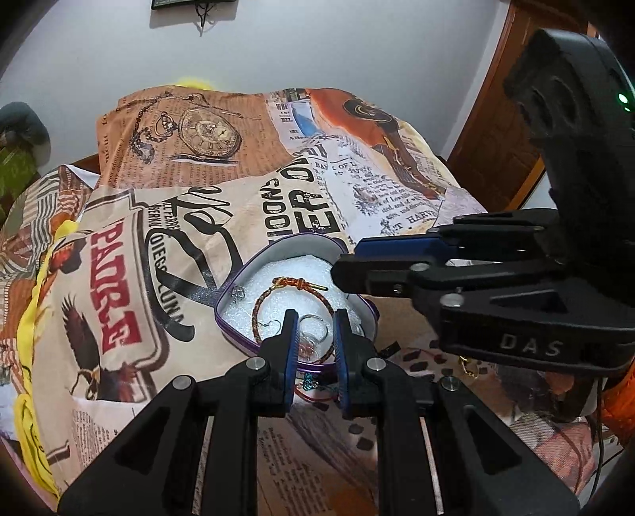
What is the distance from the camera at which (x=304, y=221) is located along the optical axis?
0.23m

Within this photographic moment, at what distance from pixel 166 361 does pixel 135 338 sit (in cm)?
2.8

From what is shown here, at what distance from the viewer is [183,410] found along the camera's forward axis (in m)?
0.05

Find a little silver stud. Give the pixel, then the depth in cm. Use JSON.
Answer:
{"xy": [238, 293], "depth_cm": 15.4}

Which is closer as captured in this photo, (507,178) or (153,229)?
(153,229)

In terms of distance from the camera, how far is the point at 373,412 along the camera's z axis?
0.222 ft

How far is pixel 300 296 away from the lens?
0.16 meters

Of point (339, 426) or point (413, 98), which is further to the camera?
point (413, 98)

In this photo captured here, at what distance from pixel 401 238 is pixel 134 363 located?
0.19m

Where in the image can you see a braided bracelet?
(294, 296)

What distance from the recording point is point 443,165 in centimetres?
55.4

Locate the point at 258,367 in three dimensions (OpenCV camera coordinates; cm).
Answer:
(-2.1, 3.8, 7.6)

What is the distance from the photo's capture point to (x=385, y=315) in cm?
18.0

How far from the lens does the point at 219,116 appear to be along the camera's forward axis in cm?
42.3

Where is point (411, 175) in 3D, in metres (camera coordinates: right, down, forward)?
(0.186, -0.161, 0.444)

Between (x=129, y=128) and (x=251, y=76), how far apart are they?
3.224 ft

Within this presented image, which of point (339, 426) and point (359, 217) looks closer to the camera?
point (339, 426)

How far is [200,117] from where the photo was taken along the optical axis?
378mm

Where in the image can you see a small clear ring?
(316, 324)

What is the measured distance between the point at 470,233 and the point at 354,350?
8.9 centimetres
